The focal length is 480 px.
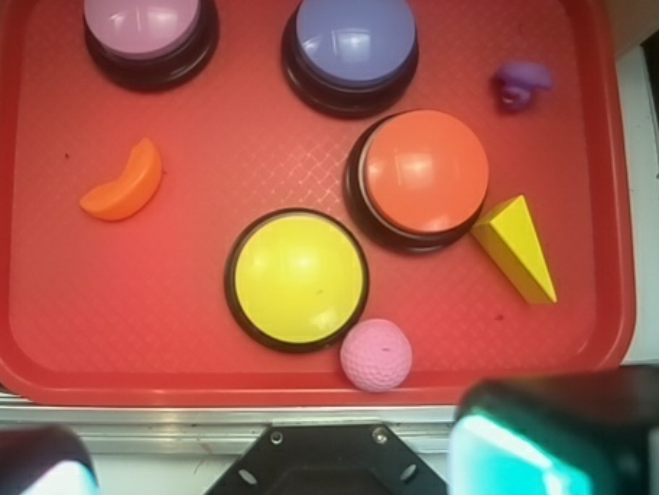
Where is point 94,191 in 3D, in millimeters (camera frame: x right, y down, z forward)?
(-143, -35, 280)

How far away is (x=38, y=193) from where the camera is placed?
285 mm

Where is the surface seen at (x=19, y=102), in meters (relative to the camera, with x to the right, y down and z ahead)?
(-0.201, -0.096, 0.292)

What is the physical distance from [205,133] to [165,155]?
0.095 ft

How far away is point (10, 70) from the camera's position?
0.29 m

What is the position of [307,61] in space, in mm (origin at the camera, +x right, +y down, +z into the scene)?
(-13, -109, 286)

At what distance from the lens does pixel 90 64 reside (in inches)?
11.85

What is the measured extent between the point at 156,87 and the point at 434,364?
0.25 metres

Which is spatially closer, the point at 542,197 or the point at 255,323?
the point at 255,323

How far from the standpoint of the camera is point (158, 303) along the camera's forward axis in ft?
0.93

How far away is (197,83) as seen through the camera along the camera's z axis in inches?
12.07

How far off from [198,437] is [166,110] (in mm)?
206

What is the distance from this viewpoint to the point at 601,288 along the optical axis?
1.033ft

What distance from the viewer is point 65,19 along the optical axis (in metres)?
0.30

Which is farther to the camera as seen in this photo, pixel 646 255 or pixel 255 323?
pixel 646 255

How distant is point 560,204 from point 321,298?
17.4 cm

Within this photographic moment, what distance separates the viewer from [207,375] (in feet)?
0.93

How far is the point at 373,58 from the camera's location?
0.930 ft

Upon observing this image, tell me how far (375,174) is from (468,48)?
0.413ft

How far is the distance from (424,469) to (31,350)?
9.77 inches
